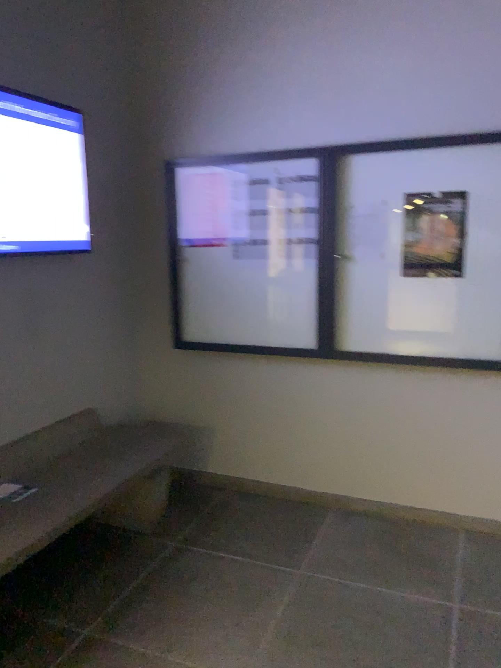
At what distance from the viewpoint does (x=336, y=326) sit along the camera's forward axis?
10.0 feet

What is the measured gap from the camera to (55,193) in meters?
2.68

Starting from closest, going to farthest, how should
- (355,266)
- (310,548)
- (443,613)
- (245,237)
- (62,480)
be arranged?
(443,613), (62,480), (310,548), (355,266), (245,237)

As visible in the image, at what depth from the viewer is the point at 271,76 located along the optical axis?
299cm

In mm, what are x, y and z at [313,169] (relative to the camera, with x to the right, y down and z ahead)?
(341, -842, 2971)

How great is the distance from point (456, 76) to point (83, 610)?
9.59ft

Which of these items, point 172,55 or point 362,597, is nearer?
point 362,597

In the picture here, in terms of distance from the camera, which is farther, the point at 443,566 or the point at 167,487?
the point at 167,487

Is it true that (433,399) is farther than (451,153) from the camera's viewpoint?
Yes

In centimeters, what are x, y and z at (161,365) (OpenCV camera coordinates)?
(-56, 25, 356)

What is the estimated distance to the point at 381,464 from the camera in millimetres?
3076

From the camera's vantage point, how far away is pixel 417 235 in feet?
9.22

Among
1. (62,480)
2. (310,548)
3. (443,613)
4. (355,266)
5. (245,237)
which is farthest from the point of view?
(245,237)

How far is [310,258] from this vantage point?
3.06m

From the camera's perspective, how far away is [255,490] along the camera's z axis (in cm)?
337

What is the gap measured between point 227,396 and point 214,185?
4.16 ft

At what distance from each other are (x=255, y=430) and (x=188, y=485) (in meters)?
0.56

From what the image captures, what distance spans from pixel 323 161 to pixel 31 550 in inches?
88.4

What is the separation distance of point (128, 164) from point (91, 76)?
526mm

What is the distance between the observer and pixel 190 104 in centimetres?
320

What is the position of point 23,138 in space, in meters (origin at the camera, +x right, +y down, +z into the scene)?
(-1.01, -0.84, 2.48)

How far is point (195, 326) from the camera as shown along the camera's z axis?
3.42 meters

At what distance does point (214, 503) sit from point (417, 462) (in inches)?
46.4
